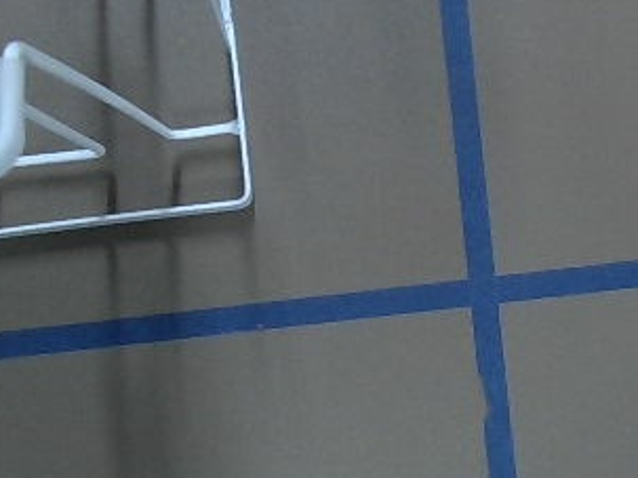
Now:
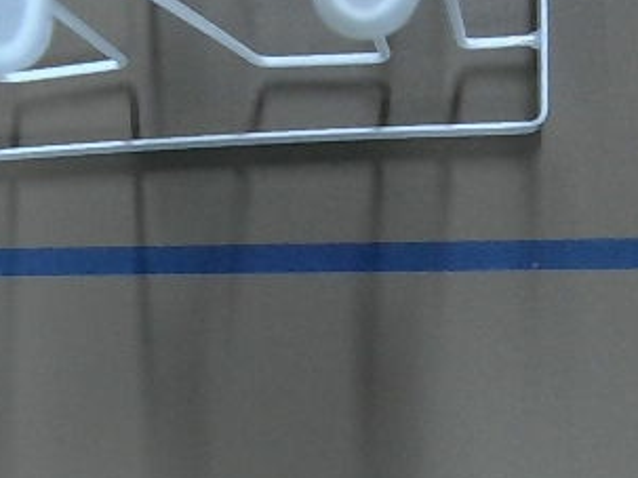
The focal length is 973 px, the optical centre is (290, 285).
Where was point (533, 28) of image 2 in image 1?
[233, 116]
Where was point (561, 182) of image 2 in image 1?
[275, 249]
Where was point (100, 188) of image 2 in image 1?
out of view
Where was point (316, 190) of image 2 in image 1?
[57, 276]
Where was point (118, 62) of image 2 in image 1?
out of view
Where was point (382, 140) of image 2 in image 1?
[103, 226]
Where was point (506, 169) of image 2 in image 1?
[225, 242]
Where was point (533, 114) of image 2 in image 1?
[241, 193]
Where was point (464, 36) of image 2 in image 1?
[168, 130]
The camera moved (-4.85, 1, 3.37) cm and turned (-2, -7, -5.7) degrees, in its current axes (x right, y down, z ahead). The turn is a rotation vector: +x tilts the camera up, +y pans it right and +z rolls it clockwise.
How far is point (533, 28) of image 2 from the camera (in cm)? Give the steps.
In image 1: (233, 116)
Lens distortion: small
Corrected for the turn = (233, 116) rotated by (2, 7, 5.7) degrees = (371, 82)
Parallax in x = 371 - 533 = -162 px
Pixels from centre = 371 - 290 = 81 px
Depth = (focal length * move right - pixels from centre * move ahead) / parallax = (973 * (-4.85) - 81 * 3.37) / (-162) = (-4719.05 - 272.97) / (-162) = -4992.02 / (-162) = 30.8 cm
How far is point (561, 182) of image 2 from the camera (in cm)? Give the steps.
In image 1: (275, 249)
Lens distortion: small
Corrected for the turn = (275, 249) rotated by (2, 7, 5.7) degrees = (400, 219)
Parallax in x = 400 - 561 = -161 px
Pixels from centre = 400 - 290 = 110 px
Depth = (focal length * move right - pixels from centre * move ahead) / parallax = (973 * (-4.85) - 110 * 3.37) / (-161) = (-4719.05 - 370.7) / (-161) = -5089.75 / (-161) = 31.6 cm
